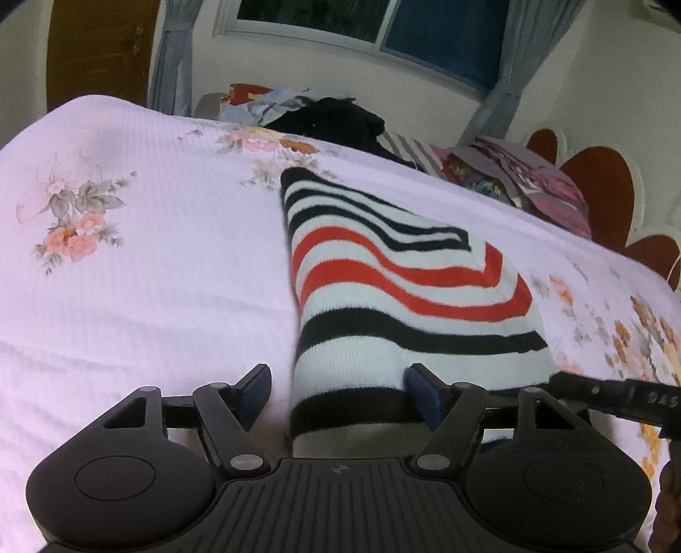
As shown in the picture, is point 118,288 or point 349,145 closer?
point 118,288

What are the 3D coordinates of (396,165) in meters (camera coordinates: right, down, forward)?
(0.085, -0.200, 0.457)

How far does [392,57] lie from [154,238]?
1782 millimetres

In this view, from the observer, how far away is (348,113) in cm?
105.9

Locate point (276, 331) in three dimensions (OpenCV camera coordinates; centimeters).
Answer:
(-4.0, 2.2, 19.4)

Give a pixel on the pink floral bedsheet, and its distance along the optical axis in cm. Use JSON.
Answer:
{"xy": [149, 277], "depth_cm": 18.5}

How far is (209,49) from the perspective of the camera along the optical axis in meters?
1.176

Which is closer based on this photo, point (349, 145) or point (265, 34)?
point (349, 145)

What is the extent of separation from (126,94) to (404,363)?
6.230ft

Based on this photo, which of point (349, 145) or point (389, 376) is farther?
point (349, 145)

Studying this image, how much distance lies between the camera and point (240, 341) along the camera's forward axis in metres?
0.180

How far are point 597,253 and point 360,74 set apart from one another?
58.33 inches

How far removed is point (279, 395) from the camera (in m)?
0.167

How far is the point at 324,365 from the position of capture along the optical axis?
15.2cm

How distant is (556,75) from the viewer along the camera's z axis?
1.342 metres

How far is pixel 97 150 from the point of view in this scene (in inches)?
9.54

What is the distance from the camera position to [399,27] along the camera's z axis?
1.271 meters

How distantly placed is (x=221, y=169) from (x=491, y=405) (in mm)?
315
